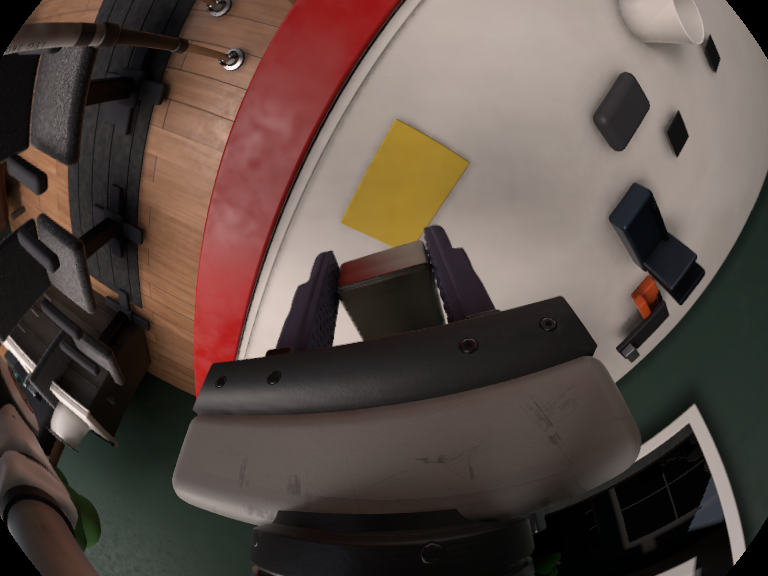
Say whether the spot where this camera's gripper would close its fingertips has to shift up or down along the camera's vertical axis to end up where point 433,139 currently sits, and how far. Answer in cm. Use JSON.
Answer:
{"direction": "up", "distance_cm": 13.0}

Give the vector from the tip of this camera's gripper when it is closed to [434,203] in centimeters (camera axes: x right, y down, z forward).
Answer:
(5.7, -7.3, 13.0)

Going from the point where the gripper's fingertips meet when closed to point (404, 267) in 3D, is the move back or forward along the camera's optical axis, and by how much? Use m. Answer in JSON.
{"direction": "back", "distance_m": 0.023}

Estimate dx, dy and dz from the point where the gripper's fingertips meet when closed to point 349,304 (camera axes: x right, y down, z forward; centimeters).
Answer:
(-1.6, 2.8, -1.4)

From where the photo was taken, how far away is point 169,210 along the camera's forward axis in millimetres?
1008

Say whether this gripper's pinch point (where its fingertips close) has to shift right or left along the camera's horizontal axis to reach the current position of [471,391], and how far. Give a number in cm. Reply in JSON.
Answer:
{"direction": "right", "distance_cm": 1.9}

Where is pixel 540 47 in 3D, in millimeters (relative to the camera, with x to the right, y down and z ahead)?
(166, -256, 169)

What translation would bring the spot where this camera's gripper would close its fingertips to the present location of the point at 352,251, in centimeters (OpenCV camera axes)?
(-3.6, -2.4, 16.9)

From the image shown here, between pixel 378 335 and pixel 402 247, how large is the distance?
0.168 ft

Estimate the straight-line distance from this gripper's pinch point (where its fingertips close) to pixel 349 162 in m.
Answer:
0.156

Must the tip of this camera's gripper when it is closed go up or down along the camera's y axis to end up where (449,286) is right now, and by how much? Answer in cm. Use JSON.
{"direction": "down", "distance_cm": 1.9}

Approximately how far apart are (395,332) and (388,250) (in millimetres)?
46

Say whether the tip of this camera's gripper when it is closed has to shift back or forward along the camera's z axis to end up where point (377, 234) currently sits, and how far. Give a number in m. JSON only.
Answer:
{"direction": "forward", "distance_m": 0.151}

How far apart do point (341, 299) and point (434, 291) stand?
0.155ft

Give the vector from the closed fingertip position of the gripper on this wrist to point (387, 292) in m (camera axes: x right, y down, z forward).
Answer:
(0.003, 0.022, -0.018)

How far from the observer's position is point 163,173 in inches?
35.17

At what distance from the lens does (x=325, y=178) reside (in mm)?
266

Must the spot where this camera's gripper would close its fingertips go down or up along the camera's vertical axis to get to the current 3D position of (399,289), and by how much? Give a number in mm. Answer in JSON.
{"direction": "down", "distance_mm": 20}

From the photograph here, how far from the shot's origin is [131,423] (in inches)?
56.90

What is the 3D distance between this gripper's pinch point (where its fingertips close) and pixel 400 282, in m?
0.029
